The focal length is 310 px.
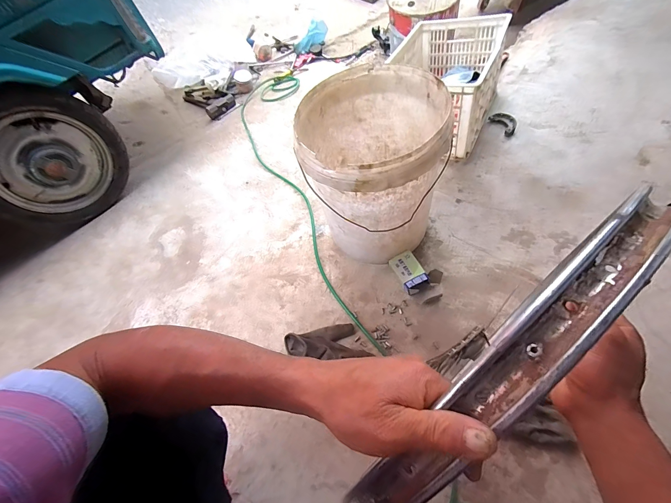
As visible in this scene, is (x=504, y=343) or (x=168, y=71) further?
(x=168, y=71)

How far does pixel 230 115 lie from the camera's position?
1.430 m

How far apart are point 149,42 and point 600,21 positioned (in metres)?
1.706

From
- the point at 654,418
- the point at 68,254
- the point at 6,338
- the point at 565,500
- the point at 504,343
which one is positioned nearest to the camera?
the point at 504,343

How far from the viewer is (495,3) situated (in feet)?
5.344

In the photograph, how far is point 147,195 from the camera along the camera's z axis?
114.7 cm

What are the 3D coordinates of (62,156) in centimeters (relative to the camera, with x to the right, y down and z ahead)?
(-83.9, -29.3, 94.7)

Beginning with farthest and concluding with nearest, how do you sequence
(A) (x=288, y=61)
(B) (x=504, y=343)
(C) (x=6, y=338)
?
1. (A) (x=288, y=61)
2. (C) (x=6, y=338)
3. (B) (x=504, y=343)

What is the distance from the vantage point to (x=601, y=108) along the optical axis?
3.211ft

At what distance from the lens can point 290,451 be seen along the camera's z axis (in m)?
0.616

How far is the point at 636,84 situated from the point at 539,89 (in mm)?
292

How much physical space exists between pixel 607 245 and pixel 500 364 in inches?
4.59

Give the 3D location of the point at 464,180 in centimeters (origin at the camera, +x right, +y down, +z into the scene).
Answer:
(37.7, -20.7, 90.4)

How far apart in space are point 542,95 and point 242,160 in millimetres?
1074

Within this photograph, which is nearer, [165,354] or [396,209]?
[165,354]

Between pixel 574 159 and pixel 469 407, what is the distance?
3.114ft

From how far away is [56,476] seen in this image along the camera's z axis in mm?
209

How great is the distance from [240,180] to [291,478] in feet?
2.901

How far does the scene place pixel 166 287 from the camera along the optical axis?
2.849 ft

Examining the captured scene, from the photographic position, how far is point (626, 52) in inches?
43.76

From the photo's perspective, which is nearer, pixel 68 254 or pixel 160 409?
pixel 160 409

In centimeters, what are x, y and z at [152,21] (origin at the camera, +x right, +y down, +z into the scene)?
(-123.2, -155.2, 208.0)

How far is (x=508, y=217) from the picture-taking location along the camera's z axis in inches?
32.32
